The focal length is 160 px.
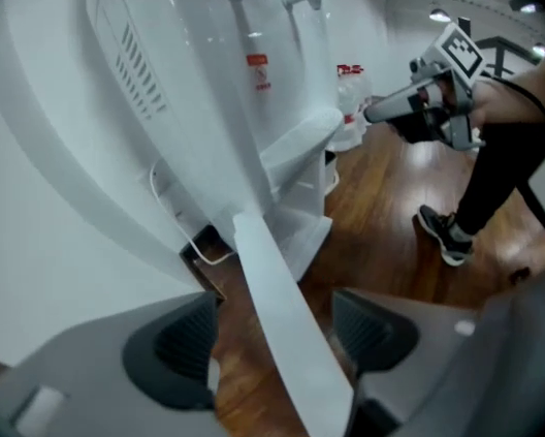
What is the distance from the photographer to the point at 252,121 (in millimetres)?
151

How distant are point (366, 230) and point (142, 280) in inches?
27.22

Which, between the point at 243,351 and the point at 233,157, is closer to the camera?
the point at 233,157

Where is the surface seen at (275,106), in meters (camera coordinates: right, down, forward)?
(0.005, -0.142, 0.173)

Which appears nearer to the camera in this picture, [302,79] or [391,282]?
[302,79]

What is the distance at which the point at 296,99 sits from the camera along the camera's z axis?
0.656 ft

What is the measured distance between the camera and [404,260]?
1.482ft

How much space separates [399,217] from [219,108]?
729mm

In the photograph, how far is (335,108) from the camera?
0.254m

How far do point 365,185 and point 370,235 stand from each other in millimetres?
277

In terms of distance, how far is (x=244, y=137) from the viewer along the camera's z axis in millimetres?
125

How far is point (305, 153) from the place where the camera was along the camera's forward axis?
172mm

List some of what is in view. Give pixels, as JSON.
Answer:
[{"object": "door", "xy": [281, 313]}]

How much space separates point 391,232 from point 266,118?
60.7 cm

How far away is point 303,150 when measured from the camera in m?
0.171

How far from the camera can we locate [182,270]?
437 millimetres

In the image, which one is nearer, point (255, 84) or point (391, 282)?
point (255, 84)

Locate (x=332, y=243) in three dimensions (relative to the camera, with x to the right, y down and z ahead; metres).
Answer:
(0.216, 0.089, 0.538)
